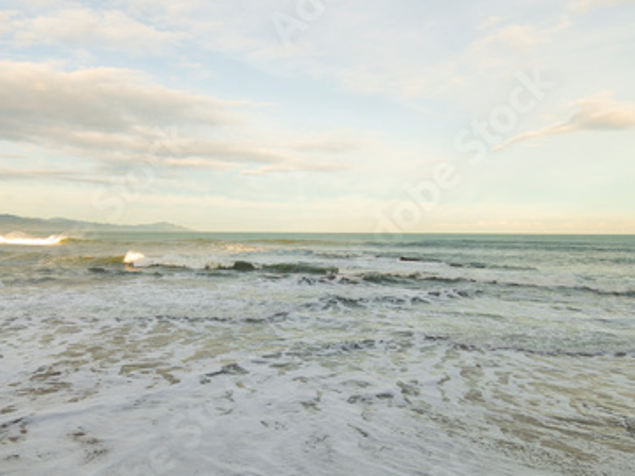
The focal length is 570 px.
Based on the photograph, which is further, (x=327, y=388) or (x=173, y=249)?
(x=173, y=249)

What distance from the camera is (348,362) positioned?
10484 millimetres

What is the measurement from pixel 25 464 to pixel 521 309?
15.8m

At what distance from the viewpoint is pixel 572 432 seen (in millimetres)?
7307

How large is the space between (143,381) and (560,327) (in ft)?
36.3

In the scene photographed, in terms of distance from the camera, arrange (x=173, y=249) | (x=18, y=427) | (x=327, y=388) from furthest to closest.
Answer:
(x=173, y=249) → (x=327, y=388) → (x=18, y=427)

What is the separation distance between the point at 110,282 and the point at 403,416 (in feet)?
56.6

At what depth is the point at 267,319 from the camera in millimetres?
14693

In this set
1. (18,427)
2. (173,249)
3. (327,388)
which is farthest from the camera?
(173,249)

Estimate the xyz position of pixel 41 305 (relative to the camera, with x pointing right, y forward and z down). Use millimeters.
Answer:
(-7886, 15073, 1965)

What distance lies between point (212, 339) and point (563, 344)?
751cm

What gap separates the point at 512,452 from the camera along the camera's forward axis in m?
6.58

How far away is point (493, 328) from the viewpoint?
1474 cm

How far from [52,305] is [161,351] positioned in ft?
21.5

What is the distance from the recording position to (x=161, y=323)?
1343 centimetres

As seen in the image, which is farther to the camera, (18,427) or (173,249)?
(173,249)

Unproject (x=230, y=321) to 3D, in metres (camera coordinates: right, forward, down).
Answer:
(-2.40, 14.18, 2.16)

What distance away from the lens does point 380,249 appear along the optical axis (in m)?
57.9

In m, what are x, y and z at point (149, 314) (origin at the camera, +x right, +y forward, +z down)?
(-4.64, 14.62, 2.09)

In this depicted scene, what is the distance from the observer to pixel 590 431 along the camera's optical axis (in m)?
7.42

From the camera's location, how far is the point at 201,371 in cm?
919

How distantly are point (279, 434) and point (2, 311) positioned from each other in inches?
416
